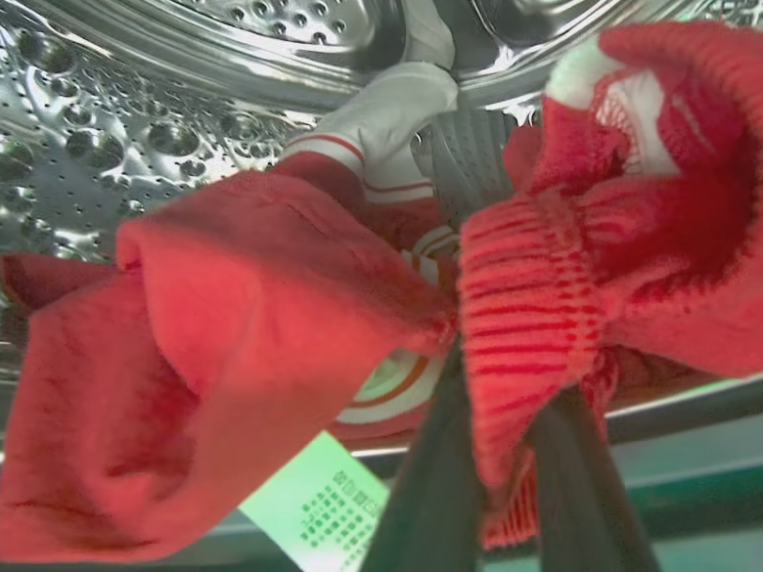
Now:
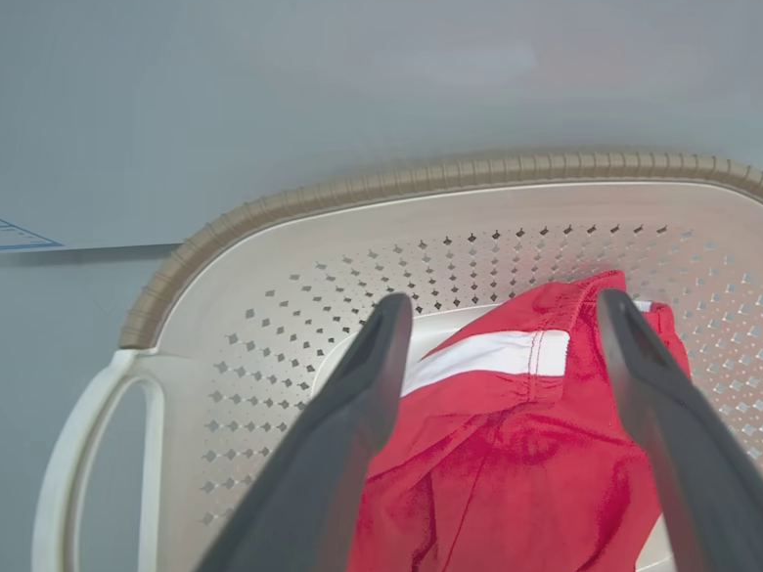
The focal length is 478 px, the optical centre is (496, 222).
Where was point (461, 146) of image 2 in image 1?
out of view
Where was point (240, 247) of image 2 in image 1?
out of view
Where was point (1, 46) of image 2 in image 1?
out of view
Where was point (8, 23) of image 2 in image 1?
out of view
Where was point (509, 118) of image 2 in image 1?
out of view
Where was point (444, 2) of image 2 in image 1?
out of view
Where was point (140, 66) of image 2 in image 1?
out of view
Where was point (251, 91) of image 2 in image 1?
out of view
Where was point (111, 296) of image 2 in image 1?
out of view
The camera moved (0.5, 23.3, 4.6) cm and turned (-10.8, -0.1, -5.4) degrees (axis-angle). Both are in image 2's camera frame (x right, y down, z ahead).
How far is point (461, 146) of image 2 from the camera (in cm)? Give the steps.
Same point in image 1: out of view, so can't triangulate
Depth ~ 19.1 cm
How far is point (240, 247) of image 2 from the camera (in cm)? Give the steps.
Same point in image 1: out of view, so can't triangulate
Depth ~ 17.7 cm
